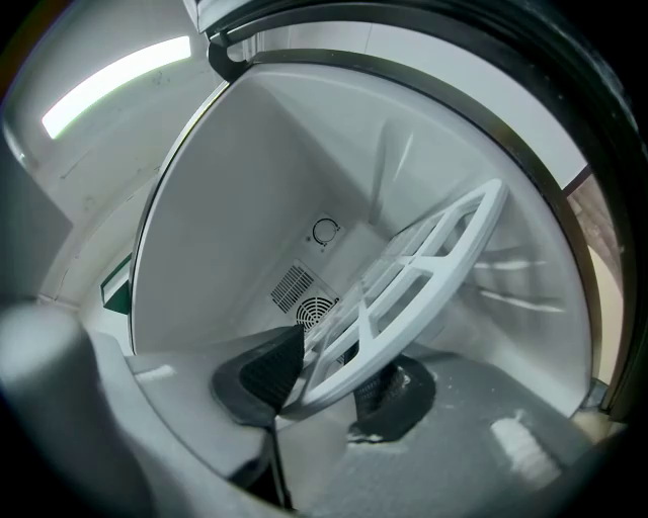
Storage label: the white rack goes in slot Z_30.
**Question:** Is point x=190, y=176 nearer to the point the photo was taken from than the spot at x=315, y=315? Yes or no?
**Answer:** Yes.

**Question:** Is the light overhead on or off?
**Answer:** It's on

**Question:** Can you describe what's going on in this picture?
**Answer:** A gripper with dark, textured fingers is holding a white slatted rack at a tilt inside a pale, box-like compartment. The back of the compartment has vents and a round fitting, and a bright light shines overhead outside it.

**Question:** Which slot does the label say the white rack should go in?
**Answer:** Slot Z_30

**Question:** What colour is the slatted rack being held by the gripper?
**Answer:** White

